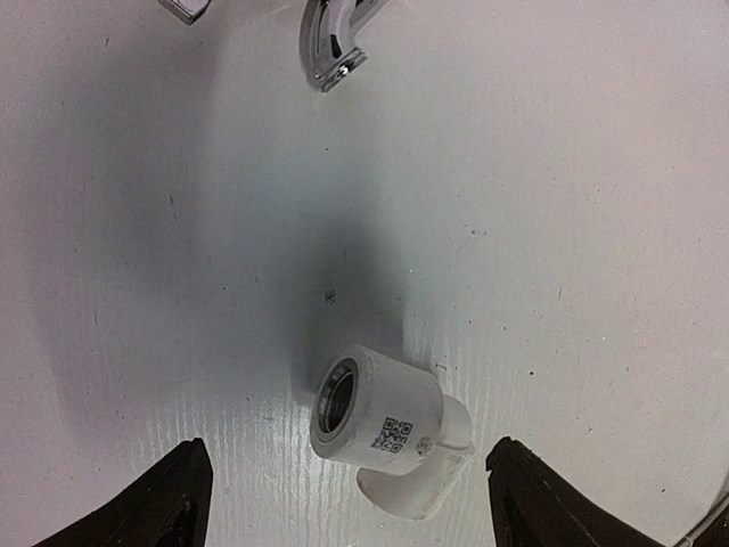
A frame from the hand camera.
Input: Give the depth of the surface at 434,303 relative to the camera. (Unit: inches)
Output: 5.7 inches.
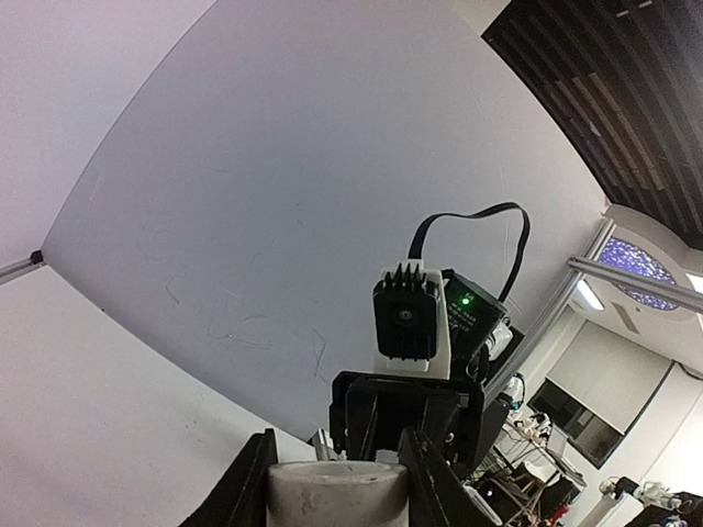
Input: Give the depth of the surface at 616,362 relative to the camera. (Unit: inches)
Output: 171.1 inches.
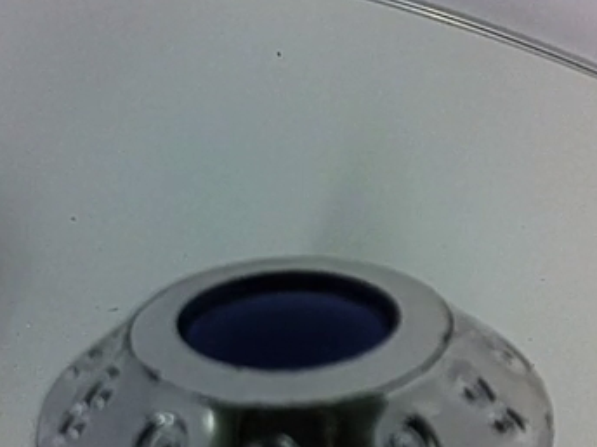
Input: Give the depth of the surface at 72,12 relative to the camera. (Unit: inches)
Output: 17.7 inches.
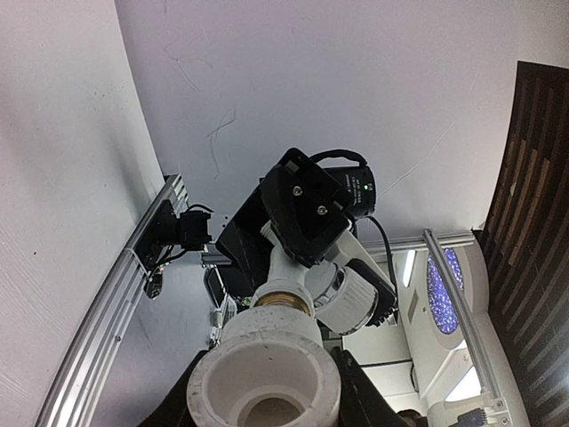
Input: Give the depth of the surface at 438,395 relative to the camera. (Unit: inches)
Output: 134.6 inches.
